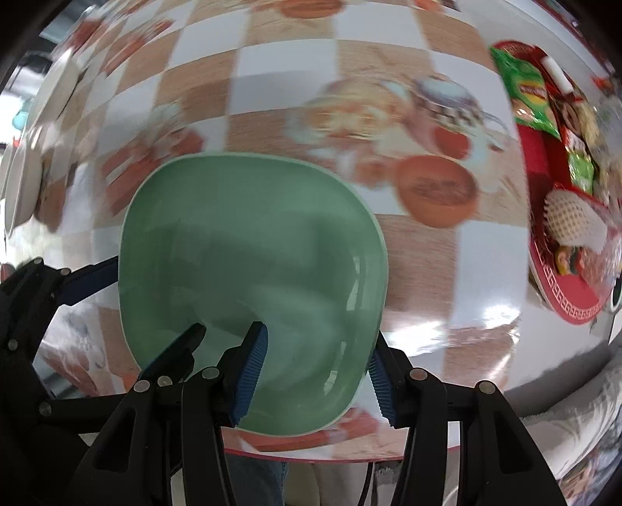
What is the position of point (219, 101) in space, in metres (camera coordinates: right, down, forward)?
(-0.062, -0.107, 0.123)

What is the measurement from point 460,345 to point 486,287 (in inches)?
1.58

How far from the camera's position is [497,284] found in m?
0.120

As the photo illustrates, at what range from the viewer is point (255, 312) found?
13.1 centimetres

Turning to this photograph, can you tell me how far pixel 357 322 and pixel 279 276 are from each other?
0.049m

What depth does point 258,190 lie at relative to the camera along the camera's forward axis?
0.121m

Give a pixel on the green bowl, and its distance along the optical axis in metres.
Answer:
(248, 272), 0.129 metres

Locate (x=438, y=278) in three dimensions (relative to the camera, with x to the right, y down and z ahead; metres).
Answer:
(0.071, 0.009, 0.123)

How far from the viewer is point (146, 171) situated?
0.132 meters

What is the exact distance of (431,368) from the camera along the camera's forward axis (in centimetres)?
12.9

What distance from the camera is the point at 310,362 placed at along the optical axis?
13.0 cm

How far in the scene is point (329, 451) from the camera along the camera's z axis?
0.467 ft

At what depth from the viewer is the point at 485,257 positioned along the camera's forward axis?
0.119m

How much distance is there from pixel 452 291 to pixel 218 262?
0.137 metres

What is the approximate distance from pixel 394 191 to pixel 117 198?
19.7 centimetres
